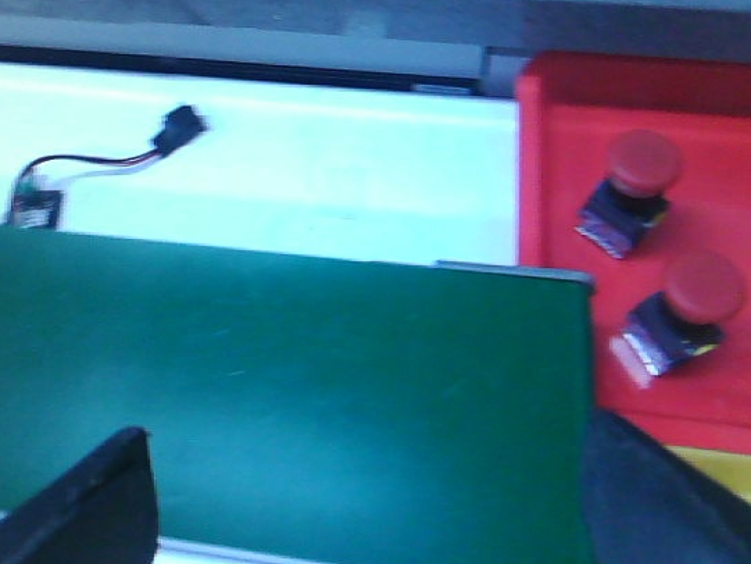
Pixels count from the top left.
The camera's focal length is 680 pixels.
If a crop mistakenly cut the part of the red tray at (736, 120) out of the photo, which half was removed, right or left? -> right
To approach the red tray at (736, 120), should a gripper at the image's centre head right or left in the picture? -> right
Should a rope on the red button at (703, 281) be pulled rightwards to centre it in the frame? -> no
